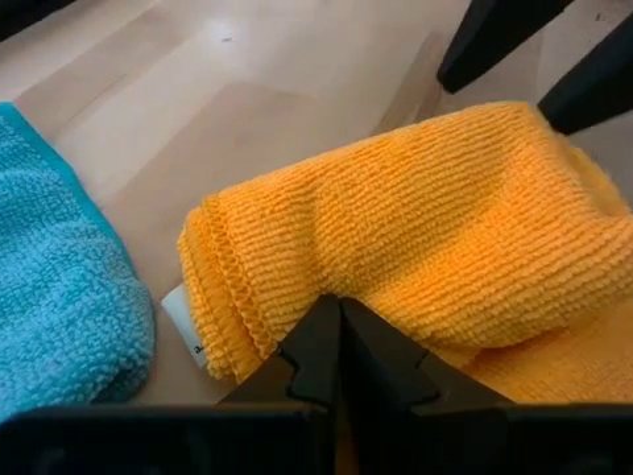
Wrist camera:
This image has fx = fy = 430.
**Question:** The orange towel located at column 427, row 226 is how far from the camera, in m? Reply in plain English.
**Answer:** In this image, the depth of the orange towel located at column 427, row 226 is roughly 0.107 m.

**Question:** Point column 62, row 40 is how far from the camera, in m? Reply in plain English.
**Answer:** In this image, the depth of point column 62, row 40 is roughly 0.224 m.

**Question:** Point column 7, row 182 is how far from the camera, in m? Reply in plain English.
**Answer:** In this image, the depth of point column 7, row 182 is roughly 0.142 m.

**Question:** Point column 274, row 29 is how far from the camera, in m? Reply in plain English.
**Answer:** In this image, the depth of point column 274, row 29 is roughly 0.226 m.

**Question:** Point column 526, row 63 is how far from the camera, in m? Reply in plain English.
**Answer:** In this image, the depth of point column 526, row 63 is roughly 0.195 m.

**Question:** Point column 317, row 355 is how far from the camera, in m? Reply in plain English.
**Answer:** In this image, the depth of point column 317, row 355 is roughly 0.073 m.

